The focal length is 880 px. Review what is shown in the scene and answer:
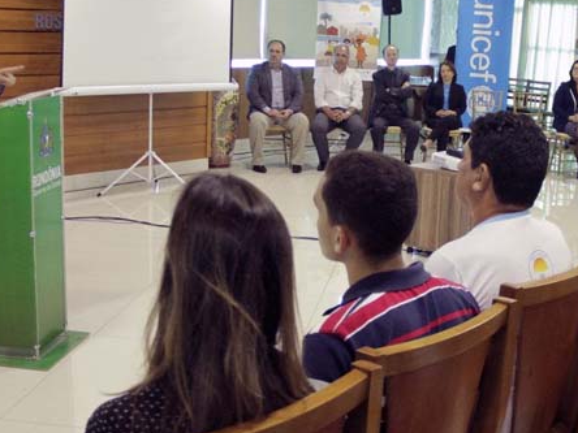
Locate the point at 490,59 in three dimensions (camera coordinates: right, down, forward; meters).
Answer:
(2.19, -1.72, 9.38)

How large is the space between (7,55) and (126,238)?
2.11 meters

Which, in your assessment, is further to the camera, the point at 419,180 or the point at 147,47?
the point at 147,47

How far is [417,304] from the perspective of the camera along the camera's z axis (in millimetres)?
1664

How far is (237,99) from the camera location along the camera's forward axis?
8.69 metres

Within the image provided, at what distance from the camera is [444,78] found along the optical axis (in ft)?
32.1

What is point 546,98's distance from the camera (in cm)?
1116

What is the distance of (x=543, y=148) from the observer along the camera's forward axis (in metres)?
2.29

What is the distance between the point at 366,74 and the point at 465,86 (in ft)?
3.86

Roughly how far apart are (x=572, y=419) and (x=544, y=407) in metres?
0.14

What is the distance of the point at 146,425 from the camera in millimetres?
1318

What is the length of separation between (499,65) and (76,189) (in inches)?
183

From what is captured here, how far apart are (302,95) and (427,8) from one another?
4.52m

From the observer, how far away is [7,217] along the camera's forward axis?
3.61 m

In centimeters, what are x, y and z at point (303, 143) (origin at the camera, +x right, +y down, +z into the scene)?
(15, -74, 892)

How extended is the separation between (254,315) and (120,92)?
620 cm

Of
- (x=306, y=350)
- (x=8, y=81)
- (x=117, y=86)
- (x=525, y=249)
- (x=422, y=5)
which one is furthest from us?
(x=422, y=5)

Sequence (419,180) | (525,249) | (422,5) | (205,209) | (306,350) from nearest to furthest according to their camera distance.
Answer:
(205,209)
(306,350)
(525,249)
(419,180)
(422,5)

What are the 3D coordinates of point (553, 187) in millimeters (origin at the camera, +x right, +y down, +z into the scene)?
(2591, -277, 8413)

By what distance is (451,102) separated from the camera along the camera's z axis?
9674 millimetres

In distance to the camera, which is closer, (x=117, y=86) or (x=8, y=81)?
(x=8, y=81)

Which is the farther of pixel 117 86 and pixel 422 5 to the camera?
pixel 422 5

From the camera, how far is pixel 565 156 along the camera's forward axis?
10561 millimetres
